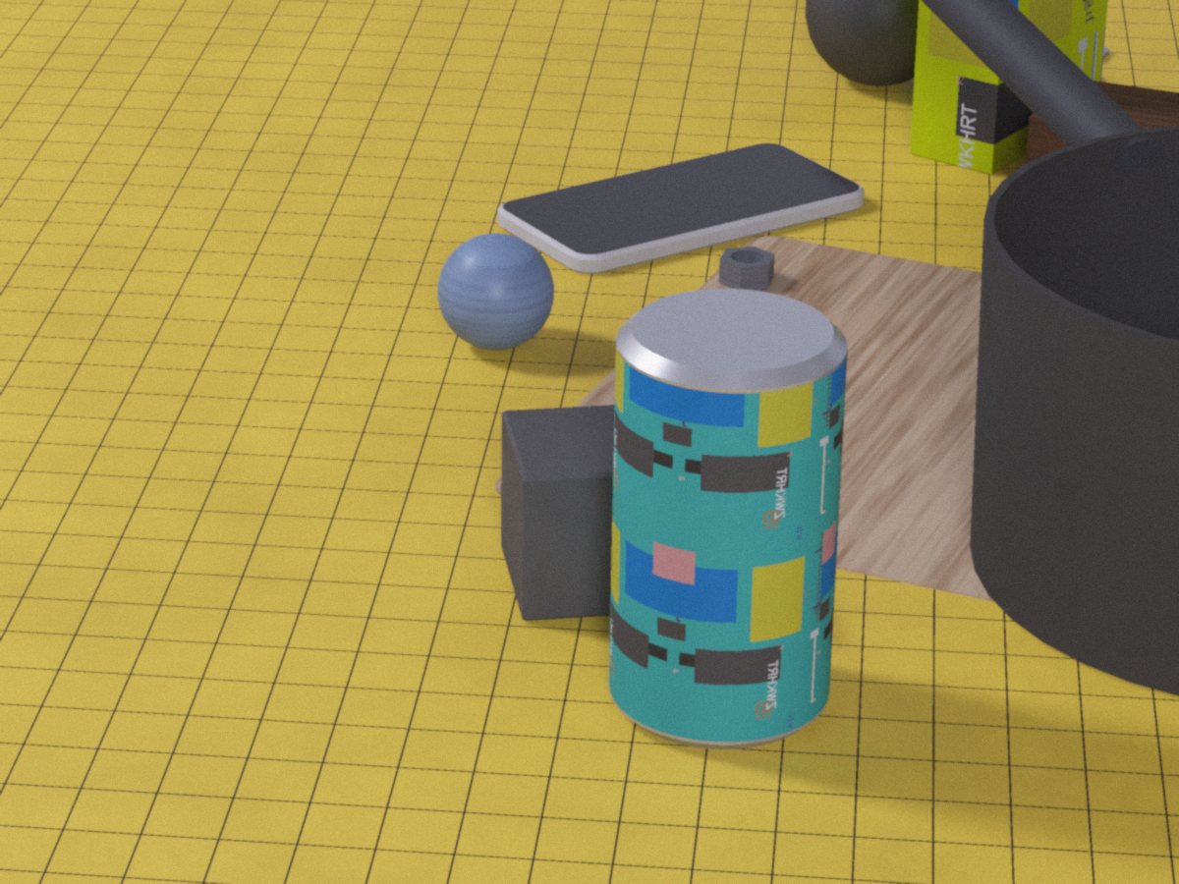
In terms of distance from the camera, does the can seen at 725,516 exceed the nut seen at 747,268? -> no
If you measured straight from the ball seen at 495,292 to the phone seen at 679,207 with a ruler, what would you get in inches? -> 6.2
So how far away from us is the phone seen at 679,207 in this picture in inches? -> 53.7
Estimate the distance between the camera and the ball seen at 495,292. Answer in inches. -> 48.4
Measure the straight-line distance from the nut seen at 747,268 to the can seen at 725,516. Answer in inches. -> 13.8
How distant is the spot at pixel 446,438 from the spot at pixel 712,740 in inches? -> 9.0
